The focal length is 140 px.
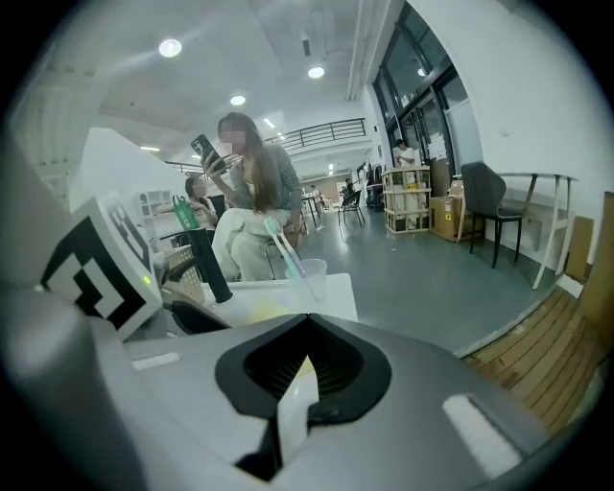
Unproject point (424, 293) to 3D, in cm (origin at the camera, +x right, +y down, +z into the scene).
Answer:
(76.8, 34.1, 78.9)

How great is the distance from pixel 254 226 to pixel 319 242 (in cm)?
165.1

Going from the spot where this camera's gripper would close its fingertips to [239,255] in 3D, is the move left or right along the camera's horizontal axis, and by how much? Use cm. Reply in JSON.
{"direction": "left", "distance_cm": 35.1}

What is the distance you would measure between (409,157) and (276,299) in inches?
141.11

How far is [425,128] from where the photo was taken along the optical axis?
79.15 inches

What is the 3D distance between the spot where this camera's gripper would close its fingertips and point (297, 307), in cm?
15.5

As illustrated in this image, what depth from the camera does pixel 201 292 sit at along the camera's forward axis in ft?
0.997

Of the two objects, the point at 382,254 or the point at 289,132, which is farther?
the point at 289,132

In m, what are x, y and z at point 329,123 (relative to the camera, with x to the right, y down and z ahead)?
(0.764, -4.619, 4.605)

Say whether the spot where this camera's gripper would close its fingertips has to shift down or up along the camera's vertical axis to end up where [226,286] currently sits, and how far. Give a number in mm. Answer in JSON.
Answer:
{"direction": "down", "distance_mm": 50}

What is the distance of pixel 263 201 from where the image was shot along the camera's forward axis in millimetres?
754

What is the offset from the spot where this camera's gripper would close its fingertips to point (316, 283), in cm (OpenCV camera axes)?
(1.7, 1.0, 11.6)

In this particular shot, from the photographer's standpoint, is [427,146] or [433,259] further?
[427,146]

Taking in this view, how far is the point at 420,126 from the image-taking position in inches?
82.72

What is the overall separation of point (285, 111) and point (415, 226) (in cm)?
631.1

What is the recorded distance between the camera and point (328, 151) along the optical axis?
5.082 meters

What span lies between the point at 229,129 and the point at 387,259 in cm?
160.4

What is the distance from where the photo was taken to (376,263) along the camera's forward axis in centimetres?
132.5

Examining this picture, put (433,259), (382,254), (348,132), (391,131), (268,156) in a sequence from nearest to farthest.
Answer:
(268,156) < (433,259) < (382,254) < (391,131) < (348,132)

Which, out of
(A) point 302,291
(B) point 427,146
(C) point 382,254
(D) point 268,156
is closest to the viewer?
(A) point 302,291

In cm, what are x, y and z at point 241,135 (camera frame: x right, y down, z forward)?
(-36.6, -57.6, 62.8)

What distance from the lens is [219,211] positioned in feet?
4.839

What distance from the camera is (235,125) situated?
0.601 m

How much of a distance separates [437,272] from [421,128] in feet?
10.555

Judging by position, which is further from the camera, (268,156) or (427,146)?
(427,146)

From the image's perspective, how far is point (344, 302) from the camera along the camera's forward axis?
23.4 cm

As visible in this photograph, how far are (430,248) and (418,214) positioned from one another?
0.661 m
